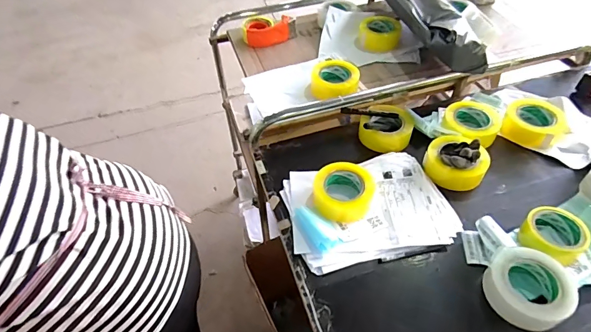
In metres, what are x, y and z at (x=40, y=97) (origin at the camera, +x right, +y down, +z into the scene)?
(-1.542, -0.415, 2.207)

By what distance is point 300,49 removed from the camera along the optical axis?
41.93 inches

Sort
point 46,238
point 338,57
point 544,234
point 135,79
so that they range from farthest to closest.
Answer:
point 135,79
point 338,57
point 544,234
point 46,238

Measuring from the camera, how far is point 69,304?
1.775 ft

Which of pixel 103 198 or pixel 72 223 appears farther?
pixel 103 198

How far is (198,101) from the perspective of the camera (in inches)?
83.99

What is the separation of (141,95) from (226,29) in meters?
1.301

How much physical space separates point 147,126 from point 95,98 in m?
0.508

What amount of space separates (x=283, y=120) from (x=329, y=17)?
397 mm

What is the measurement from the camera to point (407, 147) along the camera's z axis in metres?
0.874

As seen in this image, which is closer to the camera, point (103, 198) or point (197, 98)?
point (103, 198)

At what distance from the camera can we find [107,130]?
6.702ft

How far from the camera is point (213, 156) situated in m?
1.896

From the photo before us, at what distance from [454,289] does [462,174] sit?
0.750ft

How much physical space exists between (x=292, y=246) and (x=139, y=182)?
1.060ft

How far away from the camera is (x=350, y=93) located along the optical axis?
91.5 centimetres

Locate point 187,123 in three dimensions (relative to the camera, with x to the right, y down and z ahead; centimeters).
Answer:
(-59.9, -23.4, 203.6)

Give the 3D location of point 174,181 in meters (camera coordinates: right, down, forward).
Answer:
(-0.612, 0.076, 1.864)

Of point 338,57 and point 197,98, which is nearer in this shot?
point 338,57

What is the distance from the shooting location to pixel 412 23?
977 mm

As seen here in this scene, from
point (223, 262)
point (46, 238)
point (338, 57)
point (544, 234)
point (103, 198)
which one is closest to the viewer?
point (46, 238)

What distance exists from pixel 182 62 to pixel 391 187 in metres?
1.914

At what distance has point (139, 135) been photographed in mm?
2054
